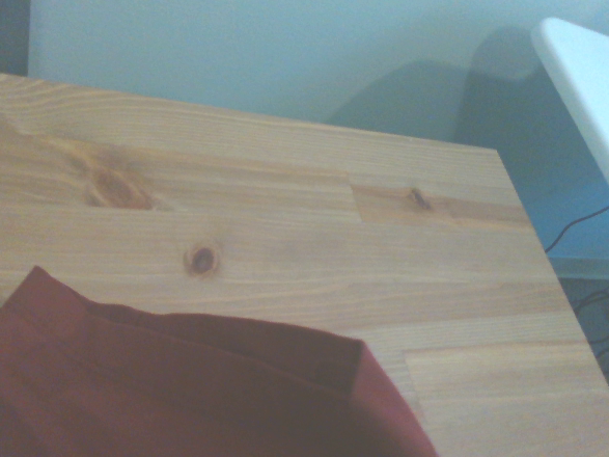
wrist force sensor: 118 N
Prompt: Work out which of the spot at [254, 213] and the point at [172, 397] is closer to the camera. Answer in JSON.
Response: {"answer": "point at [172, 397]"}

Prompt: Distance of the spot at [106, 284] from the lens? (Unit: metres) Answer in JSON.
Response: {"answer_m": 0.322}

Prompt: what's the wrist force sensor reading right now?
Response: 118 N

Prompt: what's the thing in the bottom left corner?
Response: it's a dark red fabric item with a folded, open edge.

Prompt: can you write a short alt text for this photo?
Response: a dark red piece of fabric lies on a knotty pine table next to a pale blue wall.

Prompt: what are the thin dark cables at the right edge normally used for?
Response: carrying power or data

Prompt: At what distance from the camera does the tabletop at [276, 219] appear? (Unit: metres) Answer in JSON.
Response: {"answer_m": 0.403}

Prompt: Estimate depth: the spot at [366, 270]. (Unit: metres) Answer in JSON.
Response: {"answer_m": 0.418}

